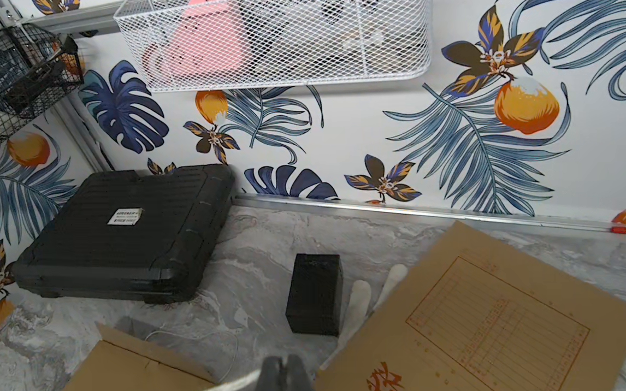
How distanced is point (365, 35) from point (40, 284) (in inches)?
27.17

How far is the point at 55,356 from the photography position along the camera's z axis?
1.938 ft

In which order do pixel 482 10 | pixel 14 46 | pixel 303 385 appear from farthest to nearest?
pixel 14 46, pixel 482 10, pixel 303 385

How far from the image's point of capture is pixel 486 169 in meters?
0.617

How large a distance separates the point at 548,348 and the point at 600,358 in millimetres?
51

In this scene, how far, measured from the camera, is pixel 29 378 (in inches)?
22.39

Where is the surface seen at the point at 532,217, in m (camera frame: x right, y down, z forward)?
(0.362, 0.032, 0.642)

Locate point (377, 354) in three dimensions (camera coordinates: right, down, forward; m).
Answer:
(0.082, 0.193, 0.506)

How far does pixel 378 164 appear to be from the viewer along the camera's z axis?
673 millimetres

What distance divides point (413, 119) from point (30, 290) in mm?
753

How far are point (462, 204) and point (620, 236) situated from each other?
213 millimetres

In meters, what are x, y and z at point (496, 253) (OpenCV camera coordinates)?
(0.275, 0.080, 0.586)

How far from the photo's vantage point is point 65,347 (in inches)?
23.58

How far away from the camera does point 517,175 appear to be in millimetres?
608

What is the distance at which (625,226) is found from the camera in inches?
23.38

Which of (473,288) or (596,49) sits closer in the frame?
(596,49)

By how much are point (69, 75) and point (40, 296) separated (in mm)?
402

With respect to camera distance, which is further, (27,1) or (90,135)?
(90,135)

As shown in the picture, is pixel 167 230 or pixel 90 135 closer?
pixel 167 230

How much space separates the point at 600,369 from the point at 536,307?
83 millimetres

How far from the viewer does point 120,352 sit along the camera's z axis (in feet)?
1.868

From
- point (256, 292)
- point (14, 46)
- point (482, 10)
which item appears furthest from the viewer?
point (14, 46)

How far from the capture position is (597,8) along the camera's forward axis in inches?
17.01
